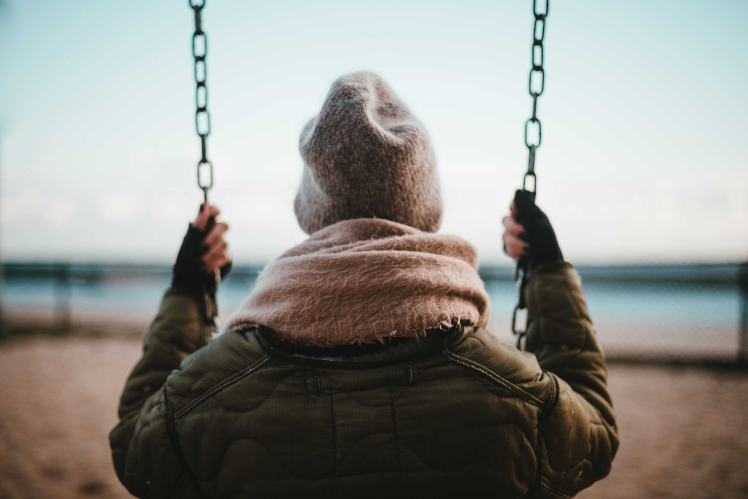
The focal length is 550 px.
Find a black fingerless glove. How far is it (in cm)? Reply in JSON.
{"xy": [535, 230], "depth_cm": 95.0}
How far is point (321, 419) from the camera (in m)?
0.665
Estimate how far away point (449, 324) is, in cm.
68.9
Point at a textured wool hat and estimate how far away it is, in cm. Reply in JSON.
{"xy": [366, 160], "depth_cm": 73.3}
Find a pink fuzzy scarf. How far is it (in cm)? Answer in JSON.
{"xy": [366, 286], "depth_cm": 69.5}
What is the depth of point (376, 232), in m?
0.747
